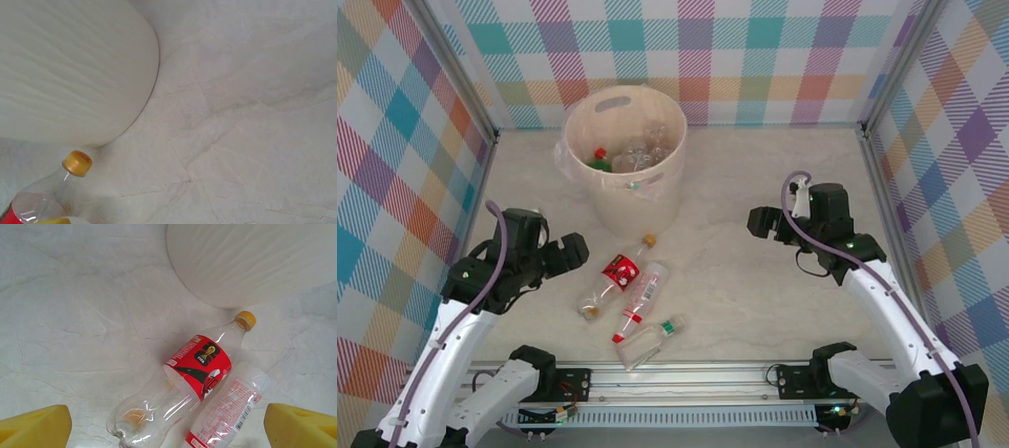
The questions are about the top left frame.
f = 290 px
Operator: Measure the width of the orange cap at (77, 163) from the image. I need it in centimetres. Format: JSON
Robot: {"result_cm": 3.2}
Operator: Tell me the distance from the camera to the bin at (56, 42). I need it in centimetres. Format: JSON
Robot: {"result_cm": 26.7}
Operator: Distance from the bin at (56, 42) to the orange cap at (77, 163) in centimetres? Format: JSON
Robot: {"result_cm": 14.8}
